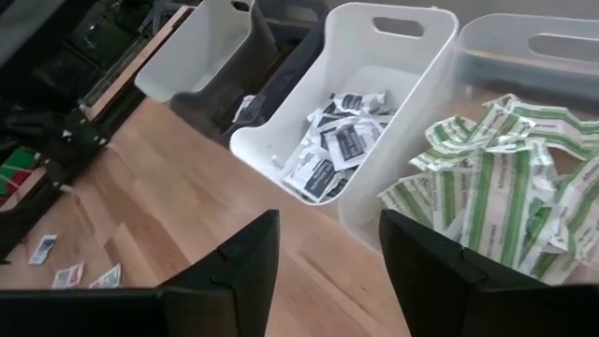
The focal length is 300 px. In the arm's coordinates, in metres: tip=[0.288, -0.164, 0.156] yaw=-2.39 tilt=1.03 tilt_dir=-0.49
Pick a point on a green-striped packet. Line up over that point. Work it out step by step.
Green-striped packet: pixel (406, 197)
Going straight down, the gripper lands at: (422, 296)
Offset right in the image: about 0.010 m (measured in the arm's xy plane; from this camera angle, the point appears left of the landing spot)
Offset up in the image: about 0.063 m
Image right, in the arm's axes = (cos(yaw), sin(yaw)) = (cos(-2.39), sin(-2.39)) = (-0.731, -0.683)
Image up, in the arm's axes = (-sin(yaw), cos(yaw)) = (0.683, -0.731)
Move = offset right * image right + offset up * image up = 0.010 * (-0.731, -0.683) + 0.063 * (0.683, -0.731) = (0.036, -0.053) m
Goal = tip + move = (0.288, -0.164) + (0.036, -0.053) = (0.324, -0.217) m
Length of the move = sqrt(0.036^2 + (-0.053)^2) = 0.064 m
Lined up to begin with (within 0.02 m)? 0.064 >= 0.02, so no
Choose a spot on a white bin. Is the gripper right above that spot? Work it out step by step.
White bin: pixel (371, 61)
Going straight down, the gripper lands at: (422, 296)
Offset right in the image: about -0.001 m
Offset up in the image: about 0.251 m
Image right, in the arm's axes = (cos(yaw), sin(yaw)) = (cos(-2.39), sin(-2.39)) = (-0.731, -0.683)
Image up, in the arm's axes = (-sin(yaw), cos(yaw)) = (0.683, -0.731)
Move = offset right * image right + offset up * image up = -0.001 * (-0.731, -0.683) + 0.251 * (0.683, -0.731) = (0.172, -0.183) m
Goal = tip + move = (0.288, -0.164) + (0.172, -0.183) = (0.460, -0.347) m
Length of the move = sqrt(0.172^2 + (-0.183)^2) = 0.251 m
Lined up (within 0.02 m)? 0.251 >= 0.02, so no
